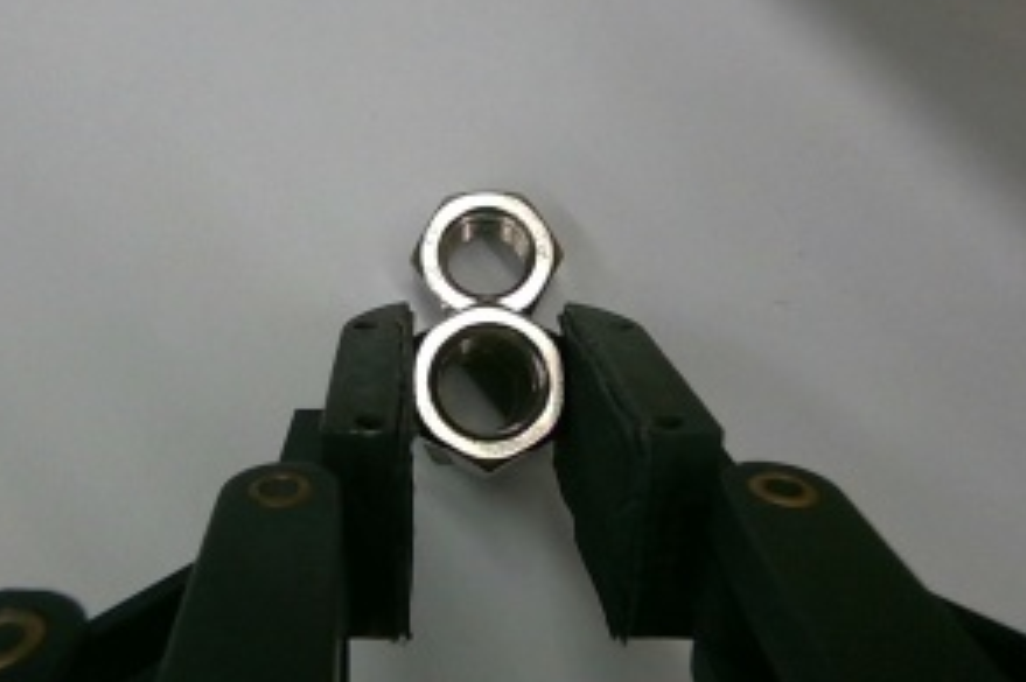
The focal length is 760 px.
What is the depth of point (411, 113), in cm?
13.6
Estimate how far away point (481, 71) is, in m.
0.14
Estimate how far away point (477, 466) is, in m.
0.09
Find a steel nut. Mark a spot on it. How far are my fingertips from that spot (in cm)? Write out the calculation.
Where the fingertips would meet: pixel (482, 365), depth ≈ 11.2 cm
Steel nut: pixel (488, 215), depth ≈ 10.4 cm
Ahead = object depth − fingertip depth = 10.4 − 11.2 = -0.8 cm
Right of the fingertips ≈ 0.0 cm
Down from the fingertips ≈ -2.1 cm
Total distance = √(ahead² + right² + down²) = √((-0.8)² + 0.0² + (-2.1)²) = 2.2 cm
